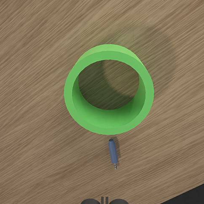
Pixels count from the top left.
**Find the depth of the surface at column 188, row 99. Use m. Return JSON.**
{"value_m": 0.263}

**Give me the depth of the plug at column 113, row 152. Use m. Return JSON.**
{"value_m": 0.287}

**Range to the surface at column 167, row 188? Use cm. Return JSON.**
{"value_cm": 32.2}

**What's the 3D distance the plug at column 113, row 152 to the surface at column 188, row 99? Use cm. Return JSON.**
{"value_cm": 12.2}

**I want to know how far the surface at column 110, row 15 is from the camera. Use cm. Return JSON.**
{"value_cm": 22.8}

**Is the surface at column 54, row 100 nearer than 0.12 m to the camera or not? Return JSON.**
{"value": false}

